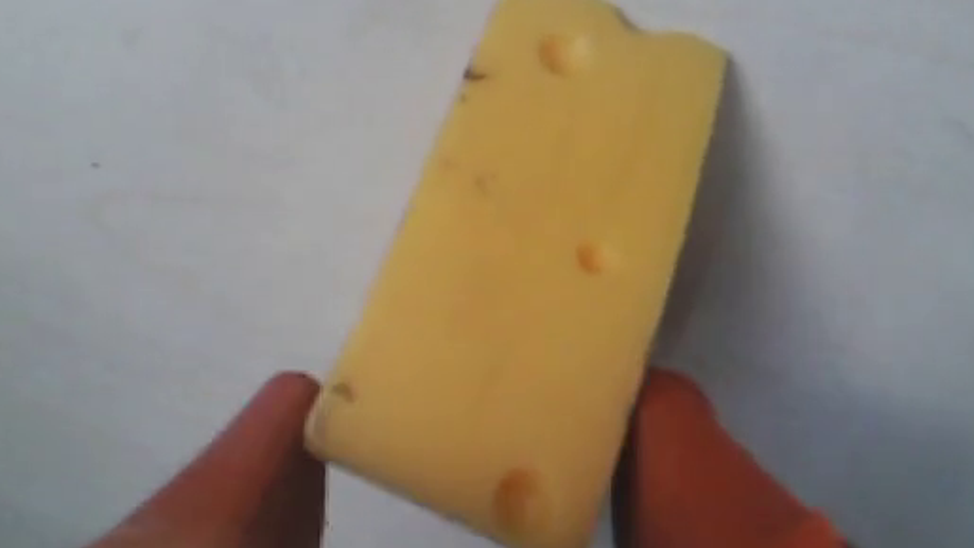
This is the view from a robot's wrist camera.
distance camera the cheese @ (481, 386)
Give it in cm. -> 10.3 cm
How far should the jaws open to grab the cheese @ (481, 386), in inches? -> 1.3 in
